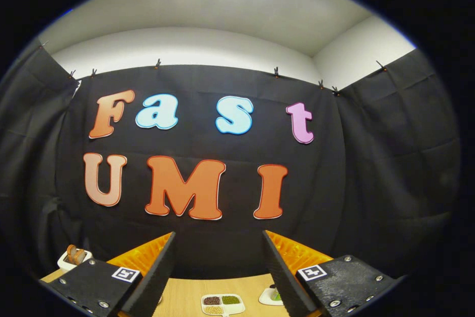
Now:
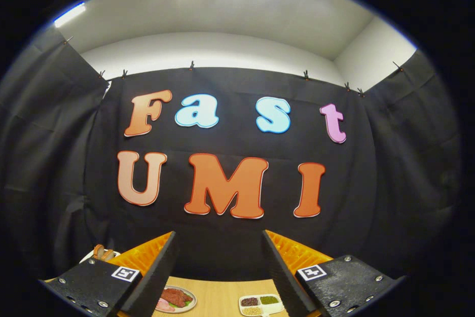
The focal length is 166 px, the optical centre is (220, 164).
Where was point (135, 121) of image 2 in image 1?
[99, 123]
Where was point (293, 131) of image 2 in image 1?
[255, 132]
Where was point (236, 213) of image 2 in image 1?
[194, 214]
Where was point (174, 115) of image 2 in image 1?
[135, 116]
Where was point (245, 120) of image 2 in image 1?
[204, 121]
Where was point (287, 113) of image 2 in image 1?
[249, 113]
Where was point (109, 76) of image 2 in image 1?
[79, 76]
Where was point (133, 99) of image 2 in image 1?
[98, 100]
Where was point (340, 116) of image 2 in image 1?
[308, 116]
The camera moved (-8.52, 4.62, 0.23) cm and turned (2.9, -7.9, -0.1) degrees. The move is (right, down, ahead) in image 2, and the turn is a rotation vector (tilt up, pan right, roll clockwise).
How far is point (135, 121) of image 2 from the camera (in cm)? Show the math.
In image 1: (99, 123)
Lens distortion: too large to triangulate
Estimated depth ~ 76.9 cm
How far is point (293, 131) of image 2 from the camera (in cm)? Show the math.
In image 1: (255, 132)
Lens distortion: too large to triangulate
Estimated depth ~ 71.5 cm
